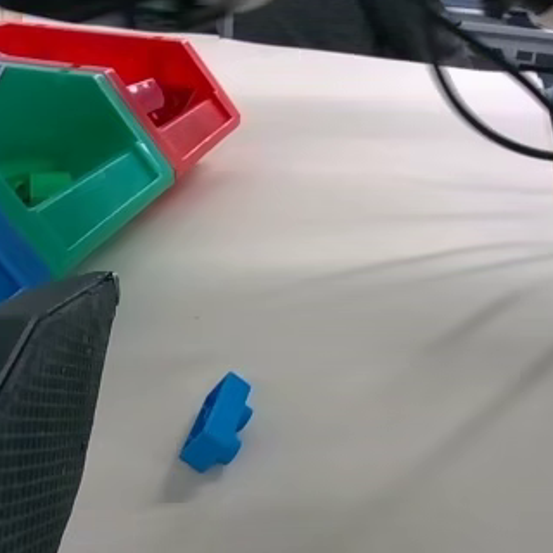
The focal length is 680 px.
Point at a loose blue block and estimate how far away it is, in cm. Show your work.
Pixel: (215, 422)
Opposite edges: (198, 471), (245, 378)
Size in pixels = √((245 − 198)² + (471 − 378)²) = 104 px
True size ≈ 3.6 cm
Distance from the camera = focal length × true size / size in pixels = 680 × 3.6 / 104 = 23.5 cm
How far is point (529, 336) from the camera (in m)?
0.305
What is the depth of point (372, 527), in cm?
20.5
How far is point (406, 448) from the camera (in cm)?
23.6
